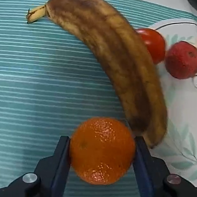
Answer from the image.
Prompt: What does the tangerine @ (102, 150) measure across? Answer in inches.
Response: around 1.5 inches

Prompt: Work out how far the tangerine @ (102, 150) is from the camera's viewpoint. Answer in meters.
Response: around 0.098 meters

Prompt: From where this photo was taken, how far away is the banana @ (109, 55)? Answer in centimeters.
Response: around 12.7 centimeters

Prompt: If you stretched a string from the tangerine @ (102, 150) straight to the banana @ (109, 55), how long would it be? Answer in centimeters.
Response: around 6.2 centimeters

